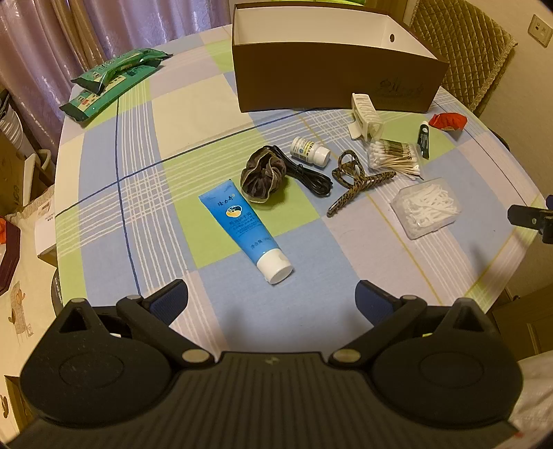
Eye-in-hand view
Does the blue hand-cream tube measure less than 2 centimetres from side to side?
No

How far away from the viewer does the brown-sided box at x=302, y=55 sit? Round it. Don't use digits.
Twenty-eight centimetres

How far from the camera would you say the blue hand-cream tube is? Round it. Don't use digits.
Twenty-seven centimetres

